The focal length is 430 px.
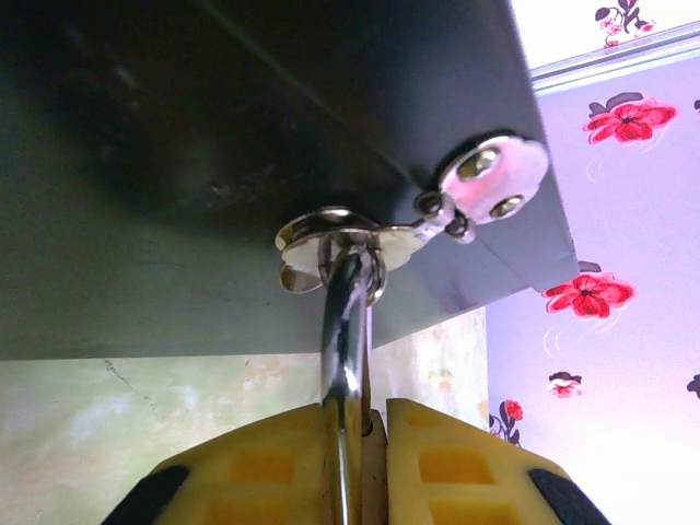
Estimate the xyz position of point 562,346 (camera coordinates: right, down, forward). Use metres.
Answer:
(0.314, 0.124, 0.631)

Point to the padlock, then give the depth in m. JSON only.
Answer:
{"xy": [376, 470], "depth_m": 0.068}

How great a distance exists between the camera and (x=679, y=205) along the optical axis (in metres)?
0.600

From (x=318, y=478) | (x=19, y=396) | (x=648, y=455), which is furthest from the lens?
(x=648, y=455)

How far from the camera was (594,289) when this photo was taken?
2.061 ft

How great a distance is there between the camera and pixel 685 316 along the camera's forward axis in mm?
570

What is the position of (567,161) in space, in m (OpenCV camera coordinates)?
(0.350, -0.163, 0.688)

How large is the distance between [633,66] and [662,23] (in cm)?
6.0

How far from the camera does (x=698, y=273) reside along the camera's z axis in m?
0.573

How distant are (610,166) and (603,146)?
37 millimetres

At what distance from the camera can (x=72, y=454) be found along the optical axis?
0.420 feet

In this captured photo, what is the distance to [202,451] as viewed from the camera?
0.224ft

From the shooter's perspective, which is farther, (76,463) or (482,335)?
(482,335)

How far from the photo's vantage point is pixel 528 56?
687 millimetres

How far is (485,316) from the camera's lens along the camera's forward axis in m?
0.628

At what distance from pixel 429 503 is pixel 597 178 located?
729mm

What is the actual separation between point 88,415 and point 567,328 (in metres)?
0.645

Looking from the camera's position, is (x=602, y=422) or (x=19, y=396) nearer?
(x=19, y=396)
